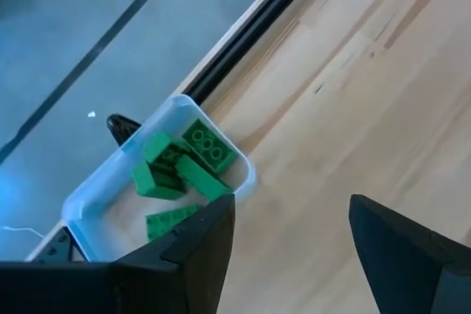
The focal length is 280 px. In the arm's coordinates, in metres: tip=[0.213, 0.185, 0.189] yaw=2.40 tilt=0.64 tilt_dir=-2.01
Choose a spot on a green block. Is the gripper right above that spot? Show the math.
Green block: pixel (215, 153)
Spot straight below the gripper: (323, 224)
Gap right in the picture ≈ -0.118 m
Gap up in the picture ≈ 0.079 m
Picture right, in the arm's axes = (cos(yaw), sin(yaw)) = (cos(2.40), sin(2.40)) = (-0.737, 0.675)
Picture up, in the arm's axes = (-sin(yaw), cos(yaw)) = (-0.675, -0.737)
Move = gap right × picture right + gap up × picture up = -0.118 × (-0.737, 0.675) + 0.079 × (-0.675, -0.737) = (0.034, -0.138) m
Target = tip + move = (0.213, 0.185) + (0.034, -0.138) = (0.247, 0.047) m
Distance to move = √(0.034² + (-0.138)²) = 0.142 m
Lined up (within 0.02 m)? 0.142 ≥ 0.02, so no
